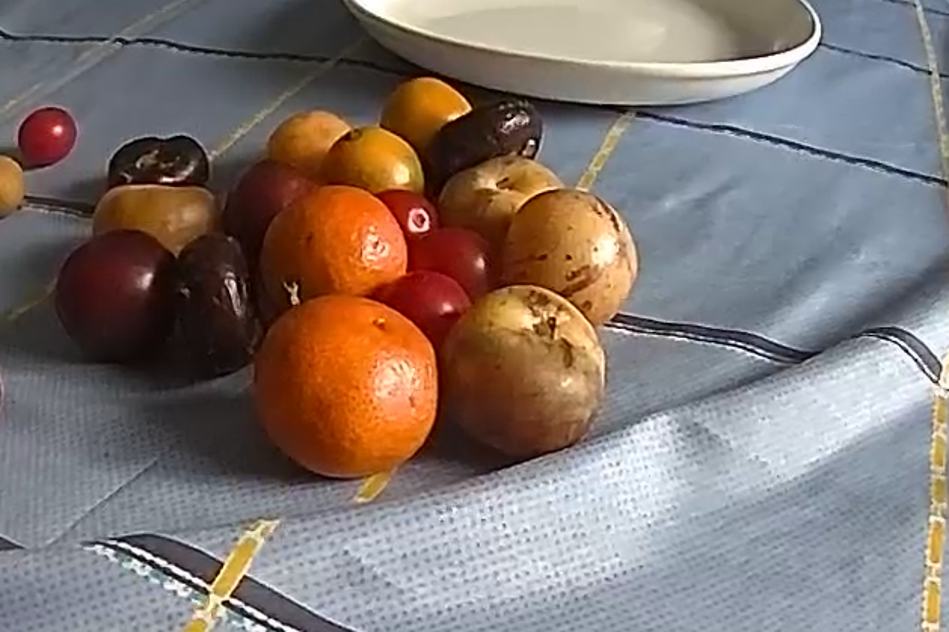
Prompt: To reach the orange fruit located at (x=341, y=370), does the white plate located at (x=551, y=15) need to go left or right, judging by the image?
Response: left

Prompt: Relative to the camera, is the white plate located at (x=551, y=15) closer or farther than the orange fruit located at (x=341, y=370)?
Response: farther

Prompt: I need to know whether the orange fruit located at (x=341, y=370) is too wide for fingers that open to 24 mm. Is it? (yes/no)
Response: yes

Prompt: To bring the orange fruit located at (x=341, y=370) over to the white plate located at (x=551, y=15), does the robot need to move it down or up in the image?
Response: up

